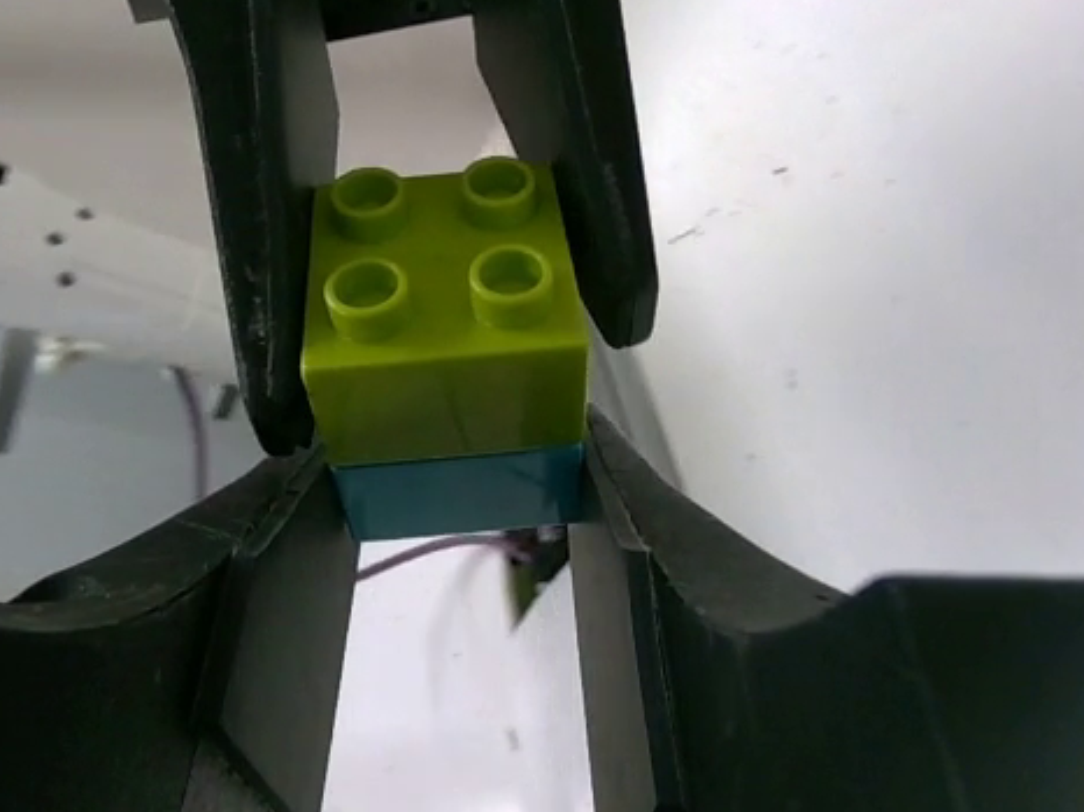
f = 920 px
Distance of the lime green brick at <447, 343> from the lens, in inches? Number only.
3.9

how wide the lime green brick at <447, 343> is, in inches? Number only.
1.2

